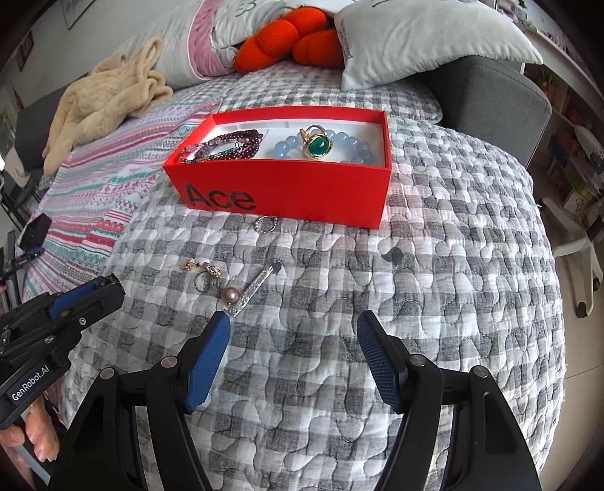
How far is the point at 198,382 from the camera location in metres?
0.07

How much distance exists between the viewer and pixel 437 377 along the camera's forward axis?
61mm

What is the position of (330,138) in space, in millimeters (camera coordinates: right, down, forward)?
(29, -95, 172)

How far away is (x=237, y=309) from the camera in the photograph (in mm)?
150

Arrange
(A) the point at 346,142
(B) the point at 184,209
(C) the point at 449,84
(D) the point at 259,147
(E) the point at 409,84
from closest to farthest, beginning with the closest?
(A) the point at 346,142
(D) the point at 259,147
(B) the point at 184,209
(C) the point at 449,84
(E) the point at 409,84

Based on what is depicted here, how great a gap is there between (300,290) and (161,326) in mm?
108

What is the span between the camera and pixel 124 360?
13.3 centimetres

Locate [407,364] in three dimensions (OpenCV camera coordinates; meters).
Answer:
(0.041, 0.040, 0.072)

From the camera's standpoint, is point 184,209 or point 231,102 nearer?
point 184,209

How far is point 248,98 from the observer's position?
15.09 inches

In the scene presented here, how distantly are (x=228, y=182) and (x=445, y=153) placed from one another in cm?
23.7

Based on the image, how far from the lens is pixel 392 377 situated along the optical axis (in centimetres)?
6.9

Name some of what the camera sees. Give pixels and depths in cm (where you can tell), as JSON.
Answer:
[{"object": "pink pearl", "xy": [230, 294], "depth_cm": 15.1}, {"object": "pale grey pillow", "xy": [422, 38]}, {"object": "small silver hoop", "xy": [266, 224]}, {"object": "pale blue bead bracelet", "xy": [351, 145]}, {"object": "dark purple bead bracelet", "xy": [227, 145]}, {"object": "thin gold ring", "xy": [203, 282]}]

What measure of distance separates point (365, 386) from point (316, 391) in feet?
0.09

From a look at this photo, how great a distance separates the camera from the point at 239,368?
0.13m

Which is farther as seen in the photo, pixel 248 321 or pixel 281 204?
pixel 281 204

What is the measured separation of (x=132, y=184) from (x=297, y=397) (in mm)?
432

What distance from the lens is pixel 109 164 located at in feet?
1.50
